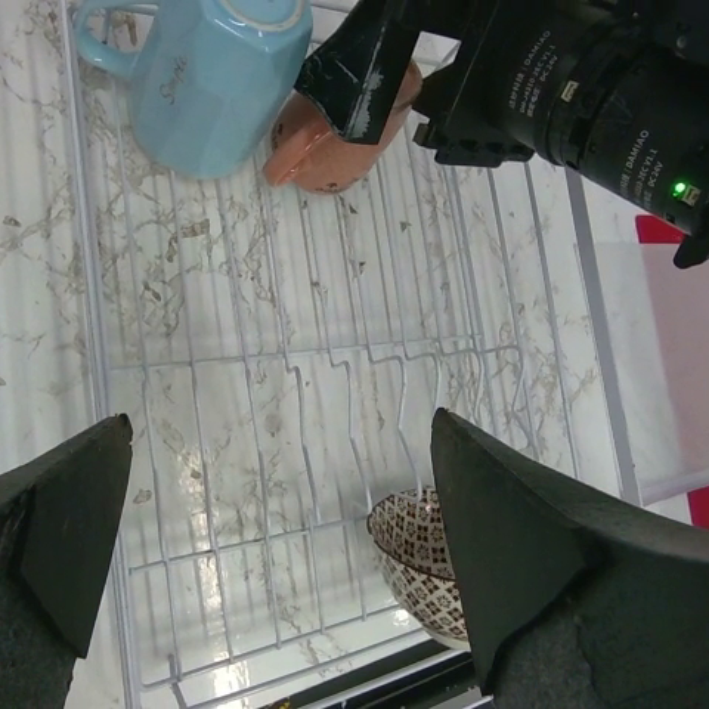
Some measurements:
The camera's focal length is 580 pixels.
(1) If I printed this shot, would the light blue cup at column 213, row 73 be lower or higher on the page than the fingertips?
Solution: Higher.
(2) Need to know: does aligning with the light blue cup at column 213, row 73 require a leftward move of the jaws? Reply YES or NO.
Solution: YES.
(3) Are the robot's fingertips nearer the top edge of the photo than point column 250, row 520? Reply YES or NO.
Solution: YES.
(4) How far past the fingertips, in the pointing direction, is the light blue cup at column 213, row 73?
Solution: Roughly 19.6 cm.
